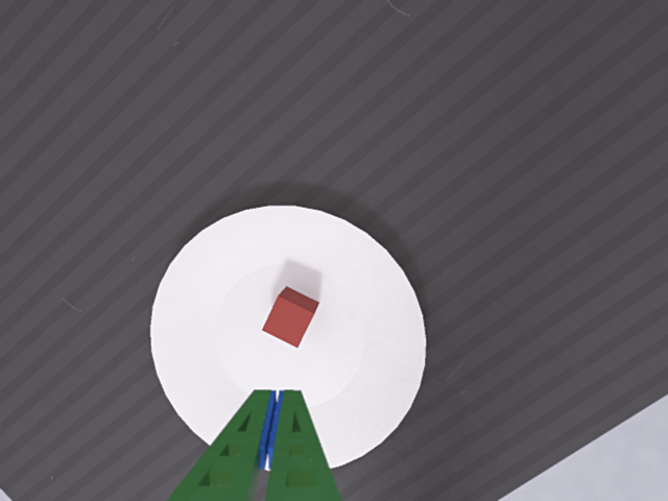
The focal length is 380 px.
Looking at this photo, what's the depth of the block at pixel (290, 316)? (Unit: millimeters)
284 millimeters
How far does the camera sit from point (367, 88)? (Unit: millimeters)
290 millimeters
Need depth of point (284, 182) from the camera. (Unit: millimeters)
306 millimeters
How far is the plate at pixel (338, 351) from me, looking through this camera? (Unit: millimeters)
317 millimeters
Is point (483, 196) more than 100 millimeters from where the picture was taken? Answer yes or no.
yes
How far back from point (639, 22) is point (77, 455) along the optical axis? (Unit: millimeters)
90 millimeters
